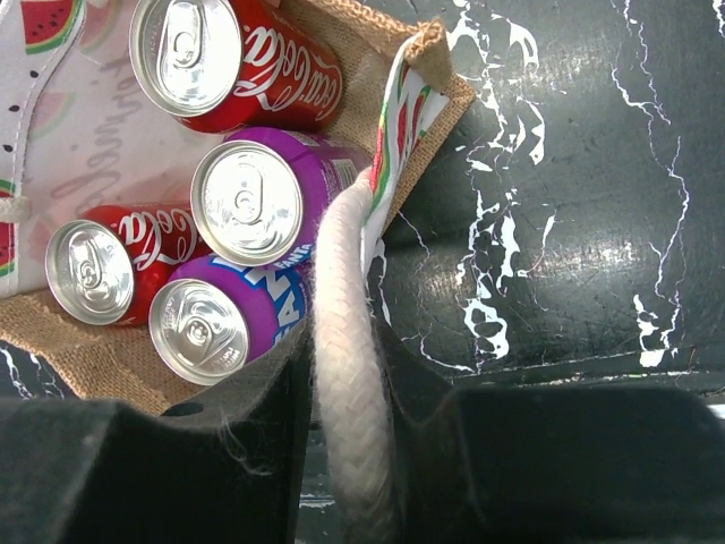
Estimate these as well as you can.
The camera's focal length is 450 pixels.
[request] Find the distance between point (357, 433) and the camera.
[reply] 3.6 in.
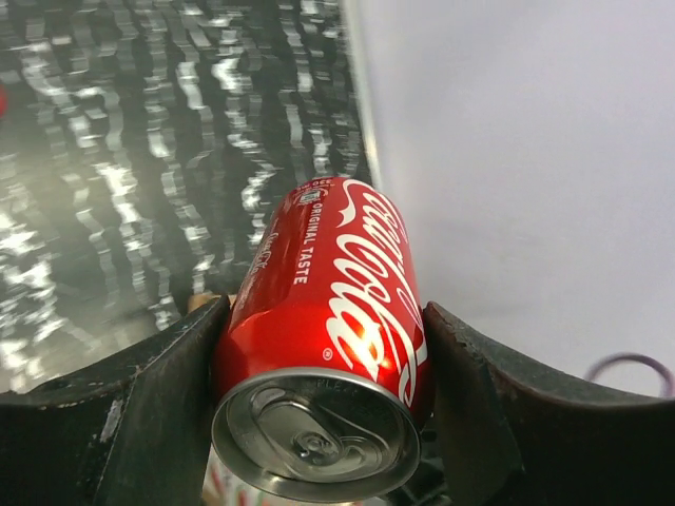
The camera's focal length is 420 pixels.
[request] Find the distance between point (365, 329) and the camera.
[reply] 4.0 in.
